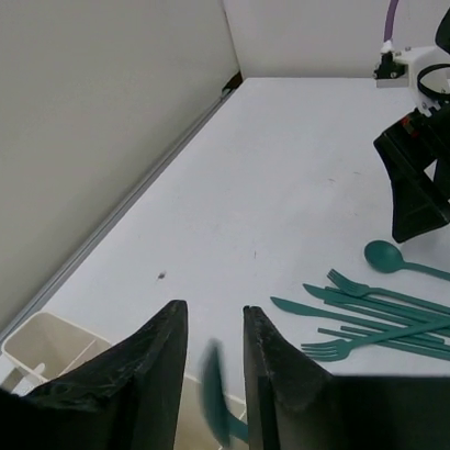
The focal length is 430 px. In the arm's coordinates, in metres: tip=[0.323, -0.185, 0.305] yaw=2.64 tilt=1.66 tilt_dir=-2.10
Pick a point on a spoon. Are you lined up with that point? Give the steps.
Spoon: at (385, 258)
Spot straight below the gripper: below the picture
Offset right in the picture ≈ 0.113 m
Offset up in the picture ≈ 0.265 m
Picture right, in the arm's axes = (cos(yaw), sin(yaw)) = (cos(2.64), sin(2.64)) = (-0.877, 0.481)
Picture up, in the arm's axes = (-sin(yaw), cos(yaw)) = (-0.481, -0.877)
Move = offset right × picture right + offset up × picture up = 0.113 × (-0.877, 0.481) + 0.265 × (-0.481, -0.877) = (-0.227, -0.178) m
New position = tip + move = (0.323, -0.185) + (-0.227, -0.178) = (0.096, -0.363) m
Distance to move = √((-0.227)² + (-0.178)²) = 0.288 m
Lined up (within 0.02 m)? 0.288 ≥ 0.02, so no
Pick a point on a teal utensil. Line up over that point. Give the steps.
Teal utensil: at (356, 290)
Spot straight below the gripper: below the picture
Offset right in the picture ≈ 0.073 m
Offset up in the picture ≈ 0.231 m
Picture right, in the arm's axes = (cos(yaw), sin(yaw)) = (cos(2.64), sin(2.64)) = (-0.877, 0.481)
Picture up, in the arm's axes = (-sin(yaw), cos(yaw)) = (-0.481, -0.877)
Move = offset right × picture right + offset up × picture up = 0.073 × (-0.877, 0.481) + 0.231 × (-0.481, -0.877) = (-0.175, -0.167) m
New position = tip + move = (0.323, -0.185) + (-0.175, -0.167) = (0.148, -0.352) m
Distance to move = √((-0.175)² + (-0.167)²) = 0.242 m
Lined up to begin with (within 0.02 m)? 0.242 ≥ 0.02, so no
